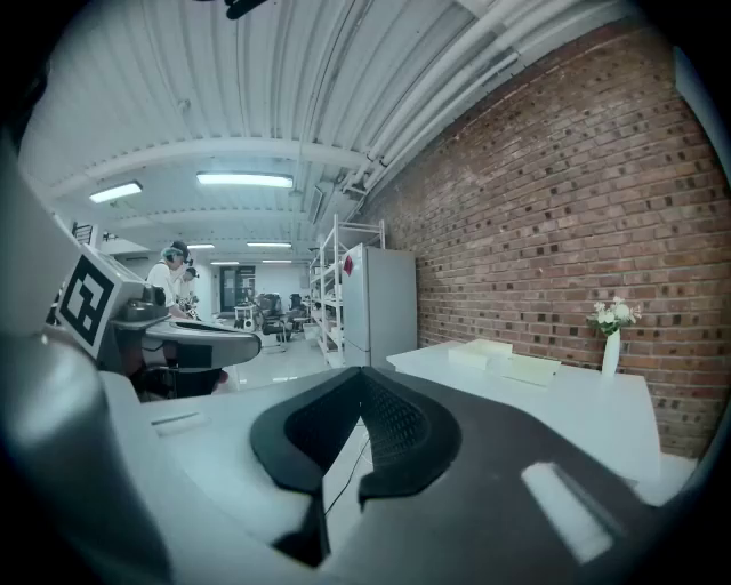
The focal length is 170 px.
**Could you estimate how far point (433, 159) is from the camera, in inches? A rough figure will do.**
Looking through the camera, point (433, 159) is about 53 inches away.

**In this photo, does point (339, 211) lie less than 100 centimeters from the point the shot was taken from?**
Nope

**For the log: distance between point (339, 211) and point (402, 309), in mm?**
The distance separating point (339, 211) and point (402, 309) is roughly 2220 millimeters.

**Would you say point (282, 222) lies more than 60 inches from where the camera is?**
Yep

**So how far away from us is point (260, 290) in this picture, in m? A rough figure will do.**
From where the picture was taken, point (260, 290) is about 3.99 meters away.

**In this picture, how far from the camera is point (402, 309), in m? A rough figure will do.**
The camera sees point (402, 309) at a depth of 1.48 meters.

